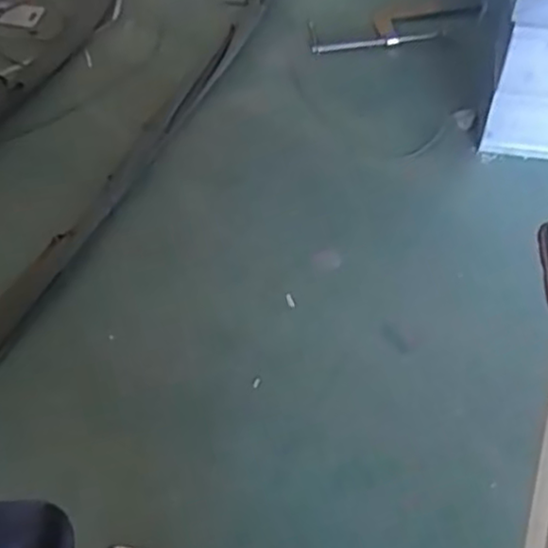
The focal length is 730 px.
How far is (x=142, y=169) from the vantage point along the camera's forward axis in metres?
1.068

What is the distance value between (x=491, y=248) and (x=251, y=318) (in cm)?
33.3

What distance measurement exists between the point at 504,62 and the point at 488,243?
235 mm

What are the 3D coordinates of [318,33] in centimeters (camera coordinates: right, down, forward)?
(7.4, -39.3, 119.4)

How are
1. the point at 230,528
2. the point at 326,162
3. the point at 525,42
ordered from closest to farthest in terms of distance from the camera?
1. the point at 230,528
2. the point at 525,42
3. the point at 326,162

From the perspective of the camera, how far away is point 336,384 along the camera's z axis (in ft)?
2.903

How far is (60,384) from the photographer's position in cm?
88.9

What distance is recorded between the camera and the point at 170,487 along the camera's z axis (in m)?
0.814

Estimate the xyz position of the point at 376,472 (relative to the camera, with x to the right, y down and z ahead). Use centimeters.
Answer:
(11.8, 22.9, 83.0)

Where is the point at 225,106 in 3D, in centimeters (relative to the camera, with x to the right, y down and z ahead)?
(-7.3, -25.4, 111.3)

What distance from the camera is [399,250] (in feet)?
3.237

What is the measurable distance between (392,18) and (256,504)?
0.815 metres

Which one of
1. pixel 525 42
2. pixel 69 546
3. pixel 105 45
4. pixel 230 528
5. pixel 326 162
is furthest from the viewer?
pixel 105 45

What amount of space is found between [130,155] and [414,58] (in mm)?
474

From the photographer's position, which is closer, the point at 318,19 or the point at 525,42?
the point at 525,42

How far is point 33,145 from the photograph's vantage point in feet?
3.699

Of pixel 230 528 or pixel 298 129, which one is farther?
pixel 298 129

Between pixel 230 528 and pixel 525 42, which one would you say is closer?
pixel 230 528

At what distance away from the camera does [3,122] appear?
1115 millimetres

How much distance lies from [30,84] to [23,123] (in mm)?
73

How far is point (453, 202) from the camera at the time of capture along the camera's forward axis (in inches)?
40.21

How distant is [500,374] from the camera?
0.865 meters

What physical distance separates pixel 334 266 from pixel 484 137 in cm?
29.0
